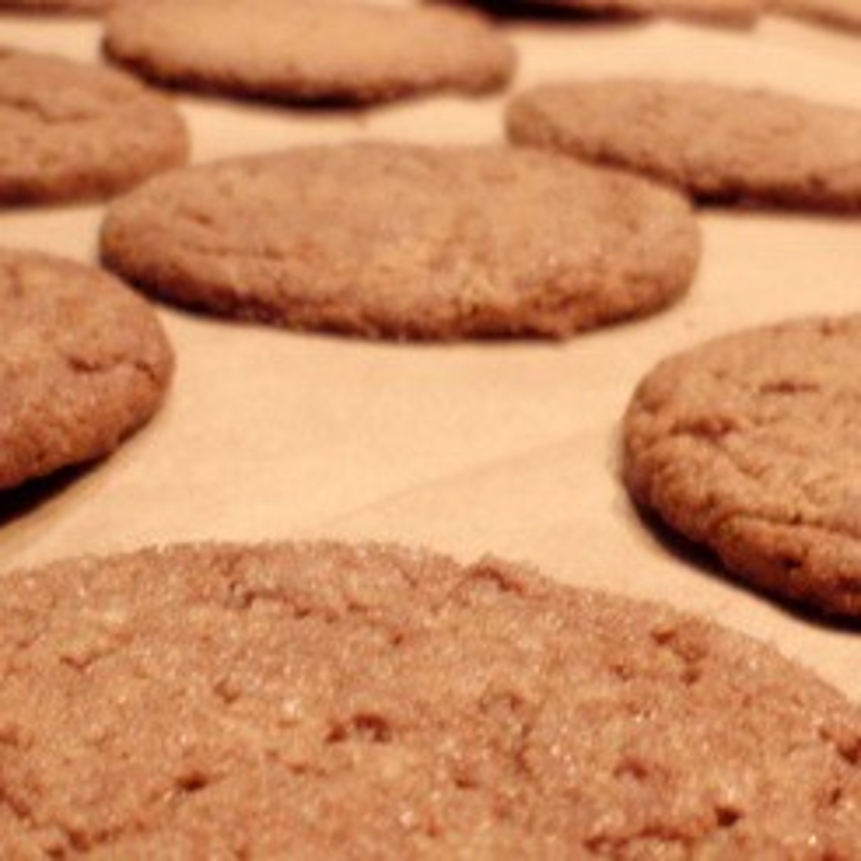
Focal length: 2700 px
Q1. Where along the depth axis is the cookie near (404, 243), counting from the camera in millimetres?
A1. 319

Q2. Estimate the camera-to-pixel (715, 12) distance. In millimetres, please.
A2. 451

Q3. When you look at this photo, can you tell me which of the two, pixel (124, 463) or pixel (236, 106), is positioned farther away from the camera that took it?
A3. pixel (236, 106)

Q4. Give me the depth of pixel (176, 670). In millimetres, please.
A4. 241

